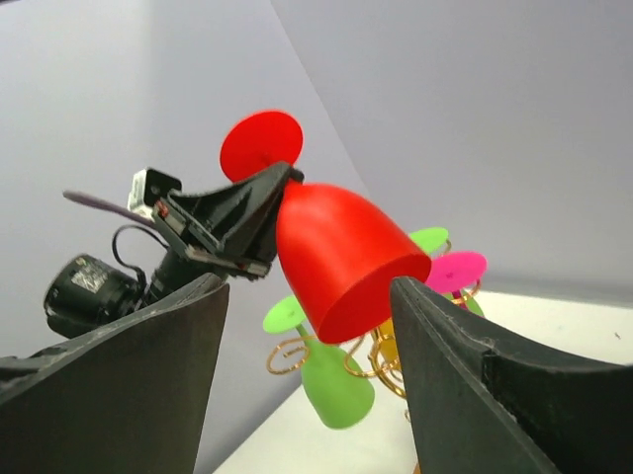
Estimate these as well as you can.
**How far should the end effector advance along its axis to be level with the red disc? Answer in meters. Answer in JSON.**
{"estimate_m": 0.17}

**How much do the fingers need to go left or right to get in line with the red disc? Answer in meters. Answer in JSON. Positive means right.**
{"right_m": -0.03}

